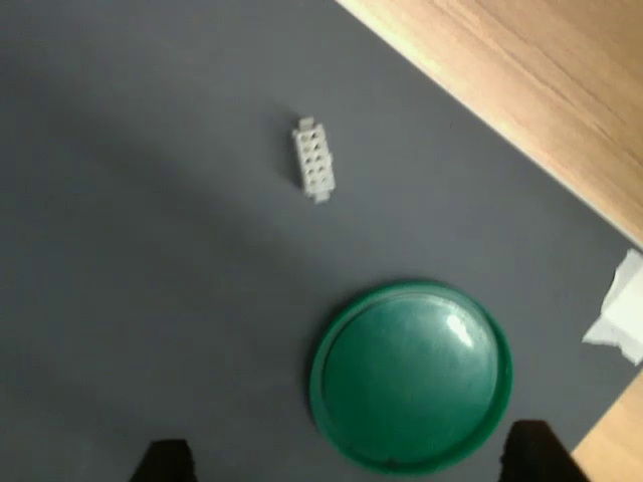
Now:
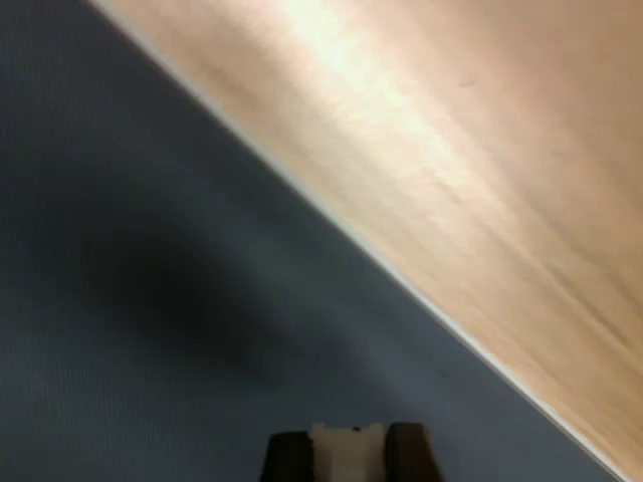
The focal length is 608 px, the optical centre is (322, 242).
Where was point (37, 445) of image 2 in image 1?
[220, 180]
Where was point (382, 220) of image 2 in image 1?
[396, 29]
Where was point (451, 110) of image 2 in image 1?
out of view
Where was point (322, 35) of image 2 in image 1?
out of view
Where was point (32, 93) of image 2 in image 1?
out of view
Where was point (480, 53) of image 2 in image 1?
out of view
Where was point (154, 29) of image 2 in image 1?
out of view
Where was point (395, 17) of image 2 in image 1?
out of view
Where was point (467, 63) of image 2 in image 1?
out of view
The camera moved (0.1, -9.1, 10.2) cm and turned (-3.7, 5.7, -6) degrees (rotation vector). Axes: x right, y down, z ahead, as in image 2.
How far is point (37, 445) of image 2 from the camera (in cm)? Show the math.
In image 1: (220, 180)
Lens distortion: small
With the camera's turn undone = (220, 180) rotated by (3.7, -5.7, 6) degrees = (165, 124)
Disparity in y = 124 - 445 = -321 px
Pixels from centre = 124 - 242 = -118 px
Depth = (focal length * move down - pixels from centre * move ahead) / disparity = (608 * (-9.1) - (-118) * 10.2) / (-321) = (-5532.8 - (-1203.6)) / (-321) = -4329.2 / (-321) = 13.5 cm
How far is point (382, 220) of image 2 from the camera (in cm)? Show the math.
In image 1: (396, 29)
Lens distortion: small
With the camera's turn undone = (396, 29) rotated by (3.7, -5.7, 6) degrees = (361, -8)
Disparity in y = -8 - 220 = -228 px
Pixels from centre = -8 - 242 = -250 px
Depth = (focal length * move down - pixels from centre * move ahead) / disparity = (608 * (-9.1) - (-250) * 10.2) / (-228) = (-5532.8 - (-2550)) / (-228) = -2982.8 / (-228) = 13.1 cm
